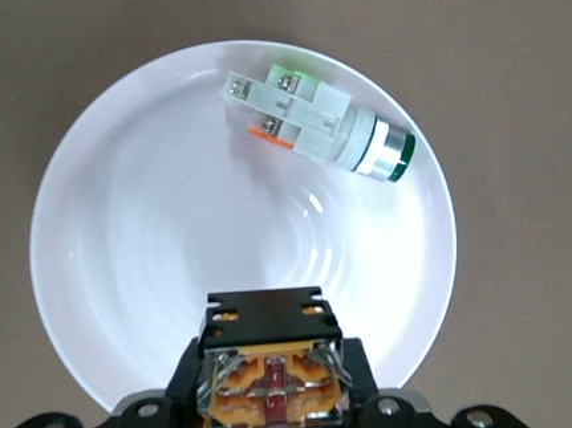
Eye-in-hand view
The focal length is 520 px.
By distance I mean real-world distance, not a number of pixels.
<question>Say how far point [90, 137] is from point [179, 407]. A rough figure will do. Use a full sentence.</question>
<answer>Taking depth into account, point [90, 137] and point [179, 407] are 5 in apart.</answer>
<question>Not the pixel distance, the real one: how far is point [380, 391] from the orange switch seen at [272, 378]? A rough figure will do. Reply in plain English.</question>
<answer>Straight-line distance, point [380, 391] to the orange switch seen at [272, 378]: 1 in.</answer>
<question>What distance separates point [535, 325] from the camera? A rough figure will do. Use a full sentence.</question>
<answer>Looking through the camera, point [535, 325] is about 10 in away.</answer>
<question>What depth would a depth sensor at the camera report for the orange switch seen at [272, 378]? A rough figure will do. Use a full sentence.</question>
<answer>The orange switch seen at [272, 378] appears at a camera distance of 5 in.</answer>
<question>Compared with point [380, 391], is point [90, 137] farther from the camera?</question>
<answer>Yes</answer>
